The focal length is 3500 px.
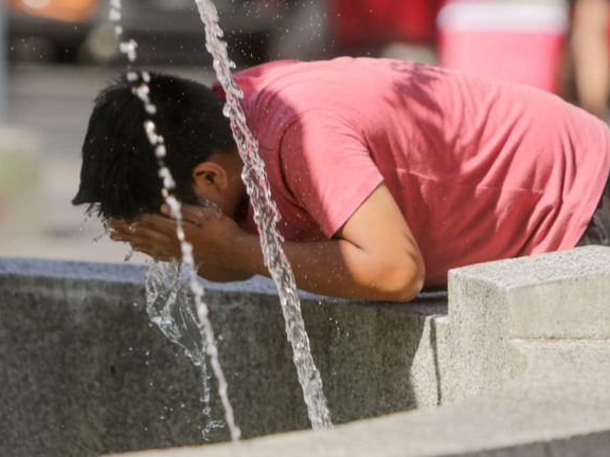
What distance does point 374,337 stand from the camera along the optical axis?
677 cm

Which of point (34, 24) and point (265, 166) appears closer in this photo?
point (265, 166)

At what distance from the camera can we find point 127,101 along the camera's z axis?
6335 mm

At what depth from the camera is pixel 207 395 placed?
7074 millimetres

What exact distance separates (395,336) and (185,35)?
25.7m

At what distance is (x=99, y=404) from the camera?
716 cm

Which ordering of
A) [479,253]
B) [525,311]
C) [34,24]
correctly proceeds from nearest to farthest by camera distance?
[525,311] < [479,253] < [34,24]

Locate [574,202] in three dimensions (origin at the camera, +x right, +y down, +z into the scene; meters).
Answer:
(0.53, -0.05, 6.85)

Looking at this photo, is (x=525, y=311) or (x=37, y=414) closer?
(x=525, y=311)

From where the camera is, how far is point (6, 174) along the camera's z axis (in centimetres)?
1656

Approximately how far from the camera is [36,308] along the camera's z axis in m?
7.28

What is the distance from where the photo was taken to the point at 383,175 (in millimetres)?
6446

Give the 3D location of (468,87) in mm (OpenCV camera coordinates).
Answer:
(323, -279, 6907)

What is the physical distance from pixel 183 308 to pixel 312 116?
1.01m

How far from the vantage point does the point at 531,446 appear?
4.29 meters

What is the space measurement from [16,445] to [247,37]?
1986 centimetres

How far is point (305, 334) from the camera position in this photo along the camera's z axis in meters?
6.72

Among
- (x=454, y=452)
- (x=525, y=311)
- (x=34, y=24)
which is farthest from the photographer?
(x=34, y=24)

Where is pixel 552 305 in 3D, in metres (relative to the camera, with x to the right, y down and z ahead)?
(0.40, 0.12, 5.67)

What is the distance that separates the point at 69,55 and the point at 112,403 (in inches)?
1102

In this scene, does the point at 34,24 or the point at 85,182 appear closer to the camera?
the point at 85,182

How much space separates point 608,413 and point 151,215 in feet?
6.09

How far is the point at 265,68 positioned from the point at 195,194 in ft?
2.09
